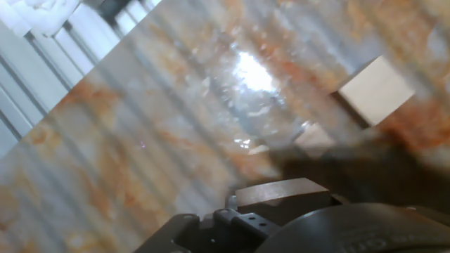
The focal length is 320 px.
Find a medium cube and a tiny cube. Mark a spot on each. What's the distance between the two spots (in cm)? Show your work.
Medium cube: at (375, 89), depth ≈ 30.4 cm
Tiny cube: at (314, 138), depth ≈ 32.7 cm
Difference in the image plane ≈ 6.9 cm
Depth difference = 32.7 − 30.4 = 2.3 cm
Distance = √(difference in the image plane² + depth difference²) = √(6.9² + 2.3²) = 7.3 cm
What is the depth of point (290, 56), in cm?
35.6
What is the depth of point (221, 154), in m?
0.37
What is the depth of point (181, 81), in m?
0.37
